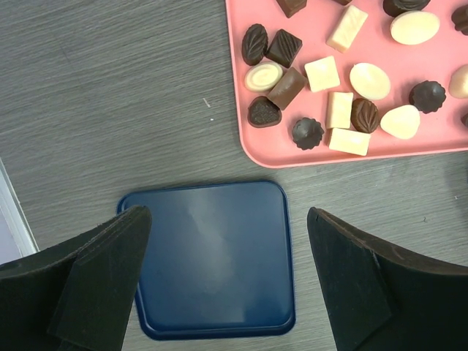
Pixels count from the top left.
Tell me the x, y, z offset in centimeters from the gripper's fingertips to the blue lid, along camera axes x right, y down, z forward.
[-1.7, 10.0, 18.2]
